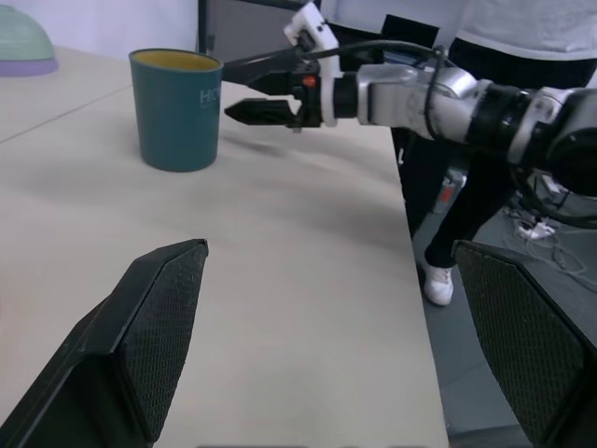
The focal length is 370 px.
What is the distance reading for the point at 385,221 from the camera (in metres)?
0.344

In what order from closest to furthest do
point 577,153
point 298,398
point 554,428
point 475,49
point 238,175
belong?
1. point 554,428
2. point 298,398
3. point 577,153
4. point 238,175
5. point 475,49

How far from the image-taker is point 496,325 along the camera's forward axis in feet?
0.260

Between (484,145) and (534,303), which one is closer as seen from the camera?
(534,303)

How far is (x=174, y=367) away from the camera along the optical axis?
0.078m

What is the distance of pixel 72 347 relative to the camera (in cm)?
5.8

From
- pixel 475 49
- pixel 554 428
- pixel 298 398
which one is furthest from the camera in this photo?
pixel 475 49

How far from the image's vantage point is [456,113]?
32.0 centimetres

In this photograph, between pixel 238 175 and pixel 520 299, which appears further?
pixel 238 175

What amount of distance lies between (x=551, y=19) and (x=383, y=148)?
652 mm

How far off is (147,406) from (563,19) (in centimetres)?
108.2

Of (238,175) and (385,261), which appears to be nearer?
(385,261)

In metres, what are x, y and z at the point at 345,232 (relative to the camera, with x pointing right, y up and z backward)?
(0.040, -0.006, -0.319)

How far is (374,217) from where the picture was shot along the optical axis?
0.348 meters

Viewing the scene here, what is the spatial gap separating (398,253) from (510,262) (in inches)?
9.17

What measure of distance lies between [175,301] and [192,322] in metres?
0.013

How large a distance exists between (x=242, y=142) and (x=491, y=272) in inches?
15.15

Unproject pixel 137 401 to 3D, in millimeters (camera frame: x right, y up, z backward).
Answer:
(-28, -31, -63)

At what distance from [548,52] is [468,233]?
1.838 feet

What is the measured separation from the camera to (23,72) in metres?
0.510

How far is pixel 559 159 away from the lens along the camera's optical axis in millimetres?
275

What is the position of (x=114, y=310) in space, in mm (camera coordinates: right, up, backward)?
(-32, -15, -64)

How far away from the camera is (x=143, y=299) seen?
0.218ft
